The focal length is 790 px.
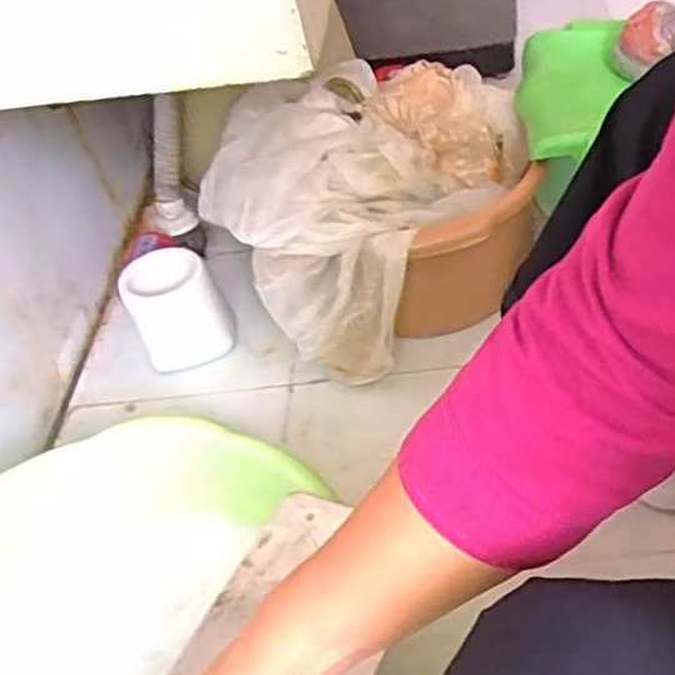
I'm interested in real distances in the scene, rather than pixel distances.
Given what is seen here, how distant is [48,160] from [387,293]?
21.08 inches

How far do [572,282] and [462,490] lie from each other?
108mm

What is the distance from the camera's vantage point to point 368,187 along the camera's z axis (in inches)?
37.60

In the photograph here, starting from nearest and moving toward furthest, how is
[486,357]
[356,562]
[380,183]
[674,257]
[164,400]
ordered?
1. [674,257]
2. [486,357]
3. [356,562]
4. [380,183]
5. [164,400]

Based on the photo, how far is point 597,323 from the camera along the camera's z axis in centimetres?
31.3

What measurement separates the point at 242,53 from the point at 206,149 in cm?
54.3

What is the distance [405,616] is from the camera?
0.402 m

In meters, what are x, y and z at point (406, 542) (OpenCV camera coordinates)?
(0.035, 0.101, 0.390)

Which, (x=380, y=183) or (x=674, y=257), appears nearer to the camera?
(x=674, y=257)

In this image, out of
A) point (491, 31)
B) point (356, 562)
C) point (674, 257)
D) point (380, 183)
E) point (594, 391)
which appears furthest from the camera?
point (491, 31)

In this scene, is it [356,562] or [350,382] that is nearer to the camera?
[356,562]

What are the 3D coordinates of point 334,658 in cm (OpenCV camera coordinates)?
(0.1, 16.8, 42.2)

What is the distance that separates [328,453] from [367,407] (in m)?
0.075

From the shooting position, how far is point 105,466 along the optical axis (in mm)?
823

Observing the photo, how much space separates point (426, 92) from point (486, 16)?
1.655ft

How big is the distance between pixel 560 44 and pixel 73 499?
821mm

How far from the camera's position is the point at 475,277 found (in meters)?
1.010

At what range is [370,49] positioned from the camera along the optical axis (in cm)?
139.4

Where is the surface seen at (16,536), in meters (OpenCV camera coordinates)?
(-0.291, 0.187, 0.814)

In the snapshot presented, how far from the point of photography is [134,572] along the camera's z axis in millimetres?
808

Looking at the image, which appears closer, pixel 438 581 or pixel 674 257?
pixel 674 257

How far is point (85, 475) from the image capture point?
82.3 cm

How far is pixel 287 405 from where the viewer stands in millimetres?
1076
